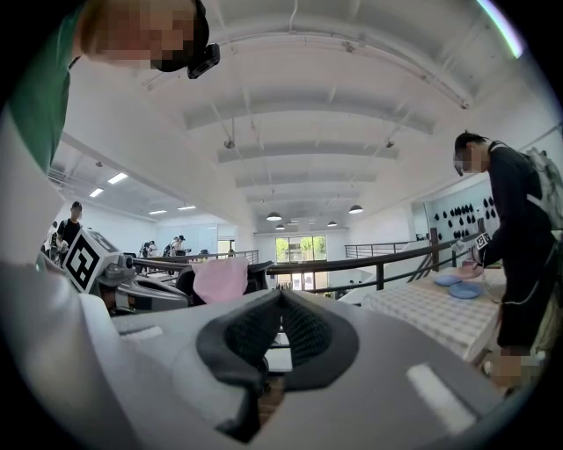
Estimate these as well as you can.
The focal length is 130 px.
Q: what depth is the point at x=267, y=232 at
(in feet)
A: Roughly 27.5 feet from the viewpoint.
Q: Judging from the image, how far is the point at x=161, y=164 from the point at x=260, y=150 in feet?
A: I get 9.4 feet.
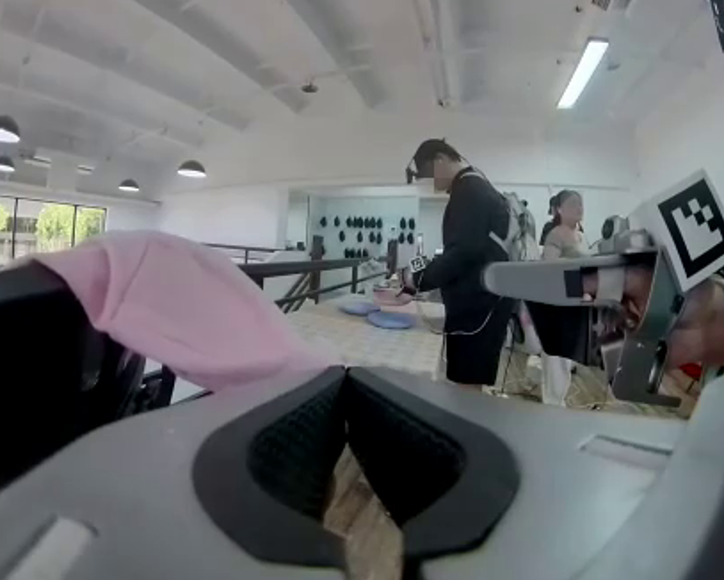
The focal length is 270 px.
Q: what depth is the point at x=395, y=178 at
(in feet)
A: Roughly 16.7 feet from the viewpoint.
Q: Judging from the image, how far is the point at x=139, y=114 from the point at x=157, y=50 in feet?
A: I get 7.7 feet.
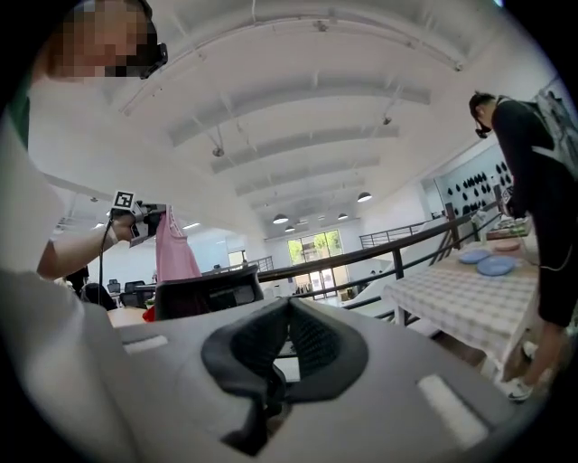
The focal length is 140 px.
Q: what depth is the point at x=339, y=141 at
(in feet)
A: Roughly 12.4 feet from the viewpoint.
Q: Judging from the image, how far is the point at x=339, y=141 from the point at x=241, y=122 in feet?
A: I get 9.9 feet.
